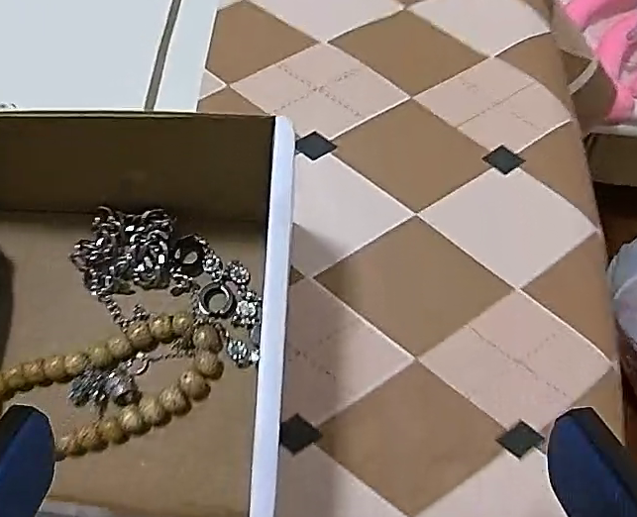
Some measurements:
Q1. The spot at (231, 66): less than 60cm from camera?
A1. Yes

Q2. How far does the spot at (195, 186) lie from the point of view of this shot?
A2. The range from the camera to the spot at (195, 186) is 21.8cm.

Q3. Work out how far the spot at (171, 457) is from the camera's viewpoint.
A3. The camera is separated from the spot at (171, 457) by 20.5cm.

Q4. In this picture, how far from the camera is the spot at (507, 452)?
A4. From the lens, the spot at (507, 452) is about 21.2cm away.

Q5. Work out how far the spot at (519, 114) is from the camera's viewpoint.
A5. Relative to the camera, the spot at (519, 114) sits at a depth of 27.0cm.

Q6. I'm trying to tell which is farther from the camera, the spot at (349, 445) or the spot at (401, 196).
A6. From the camera's viewpoint, the farther of the spot at (349, 445) and the spot at (401, 196) is the spot at (401, 196).

